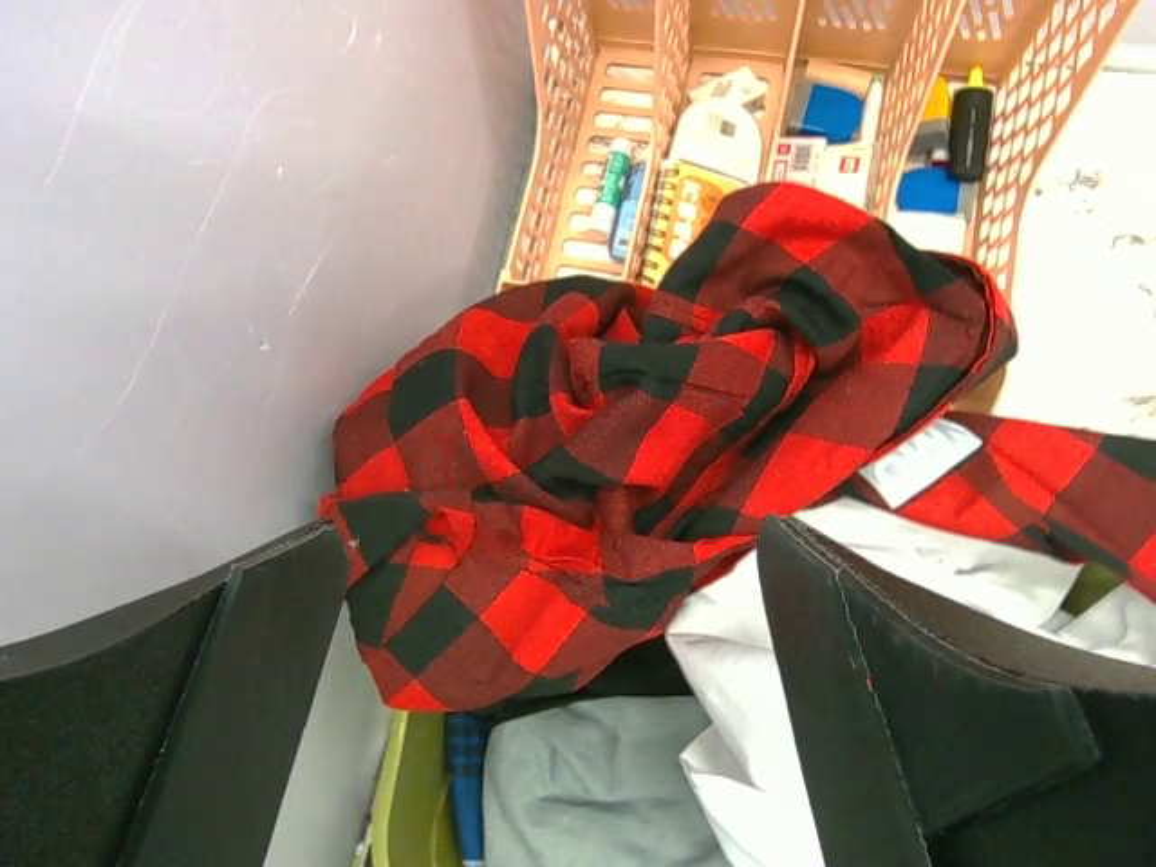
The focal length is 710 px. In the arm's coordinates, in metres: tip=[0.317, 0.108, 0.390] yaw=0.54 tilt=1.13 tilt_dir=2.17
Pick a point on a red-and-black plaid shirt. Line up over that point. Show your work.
Red-and-black plaid shirt: at (669, 400)
Where the gripper would land: (611, 575)
Offset right in the picture ~ 0.026 m
Offset up in the picture ~ 0.066 m
Picture right, in the arm's axes = (cos(yaw), sin(yaw)) = (cos(0.54), sin(0.54)) = (0.858, 0.514)
Picture up, in the arm's axes = (-sin(yaw), cos(yaw)) = (-0.514, 0.858)
Move = offset right * picture right + offset up * picture up = 0.026 * (0.858, 0.514) + 0.066 * (-0.514, 0.858) = (-0.012, 0.070) m
Target = tip + move = (0.317, 0.108) + (-0.012, 0.070) = (0.305, 0.178) m
Distance to move = sqrt((-0.012)**2 + 0.070**2) = 0.071 m
Already lined up (within 0.02 m)? 0.071 >= 0.02, so no
